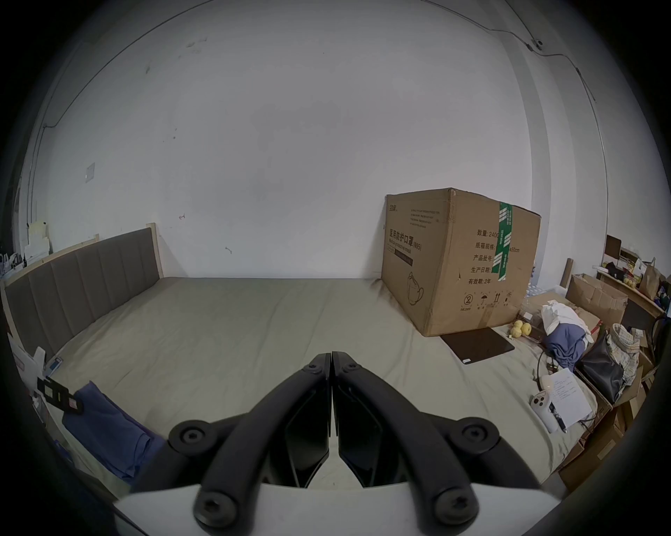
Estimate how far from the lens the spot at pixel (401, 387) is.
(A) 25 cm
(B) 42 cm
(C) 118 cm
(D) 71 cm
B
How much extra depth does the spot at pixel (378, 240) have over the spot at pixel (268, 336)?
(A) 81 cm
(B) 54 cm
B
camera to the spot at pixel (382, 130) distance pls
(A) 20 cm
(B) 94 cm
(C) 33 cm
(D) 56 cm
B
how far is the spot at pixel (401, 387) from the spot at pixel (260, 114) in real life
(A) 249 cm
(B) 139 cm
B
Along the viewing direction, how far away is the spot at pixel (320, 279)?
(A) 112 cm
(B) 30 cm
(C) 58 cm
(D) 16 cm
A
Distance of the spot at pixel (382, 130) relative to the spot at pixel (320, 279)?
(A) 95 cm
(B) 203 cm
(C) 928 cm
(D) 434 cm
A
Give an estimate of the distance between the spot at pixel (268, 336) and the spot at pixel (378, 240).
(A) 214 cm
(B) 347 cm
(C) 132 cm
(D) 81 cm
D
